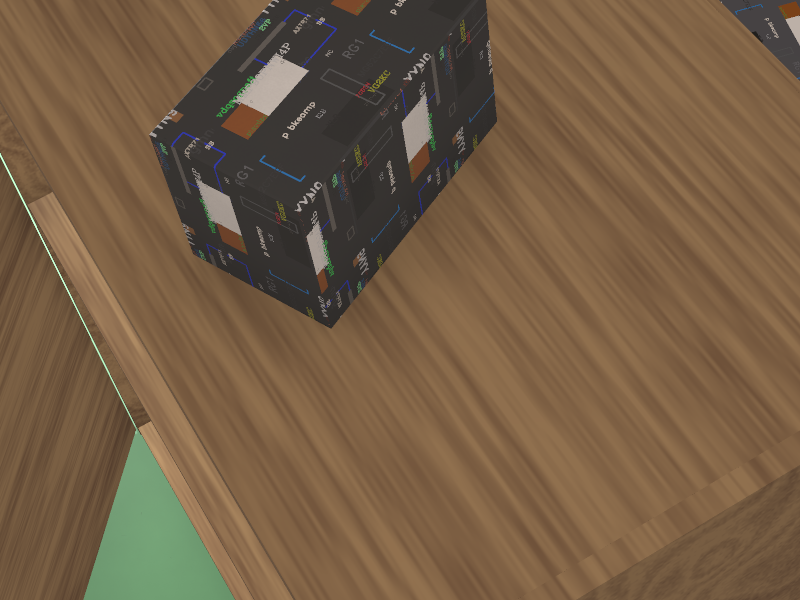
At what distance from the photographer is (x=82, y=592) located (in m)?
1.223

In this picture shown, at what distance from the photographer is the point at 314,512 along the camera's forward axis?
58.0 centimetres

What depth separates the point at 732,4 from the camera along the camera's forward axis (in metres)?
2.677

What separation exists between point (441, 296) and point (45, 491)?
588 mm

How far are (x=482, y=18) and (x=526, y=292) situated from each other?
0.103 meters

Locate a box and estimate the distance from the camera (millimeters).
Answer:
(327, 140), 573 millimeters

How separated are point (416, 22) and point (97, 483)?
0.713 m

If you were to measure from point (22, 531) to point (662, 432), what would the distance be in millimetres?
634

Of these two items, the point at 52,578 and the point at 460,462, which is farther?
the point at 52,578

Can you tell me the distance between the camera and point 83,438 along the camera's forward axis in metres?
1.194

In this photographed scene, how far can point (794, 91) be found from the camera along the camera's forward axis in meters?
0.660

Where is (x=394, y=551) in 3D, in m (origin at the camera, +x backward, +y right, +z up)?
(-0.568, -0.002, -0.086)

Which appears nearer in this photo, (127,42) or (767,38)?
(127,42)

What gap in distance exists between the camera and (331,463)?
590 mm

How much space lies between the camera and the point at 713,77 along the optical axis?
66.8 centimetres

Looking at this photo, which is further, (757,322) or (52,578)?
(52,578)

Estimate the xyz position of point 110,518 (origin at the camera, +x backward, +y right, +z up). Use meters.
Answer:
(-1.264, -0.221, -0.167)

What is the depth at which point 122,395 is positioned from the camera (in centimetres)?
125.1
